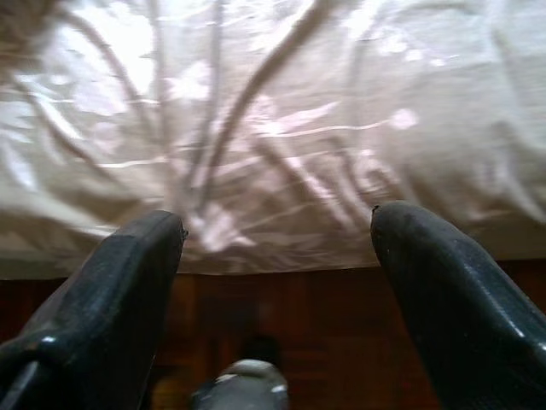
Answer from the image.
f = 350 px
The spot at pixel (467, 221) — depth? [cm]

Around 35.4 centimetres.

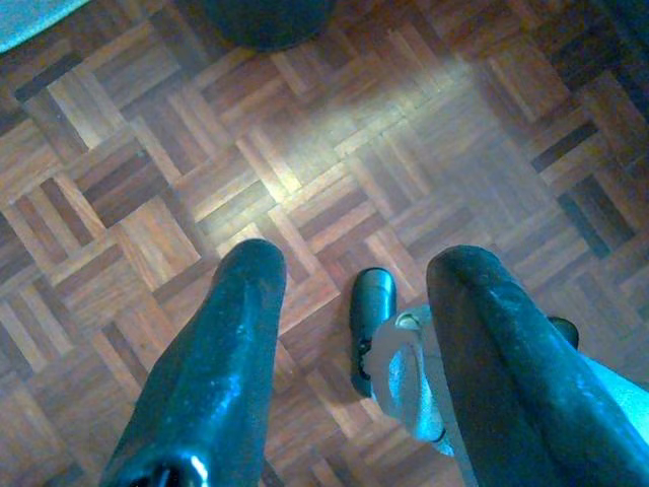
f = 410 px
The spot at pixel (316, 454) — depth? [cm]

Around 64.5 centimetres.

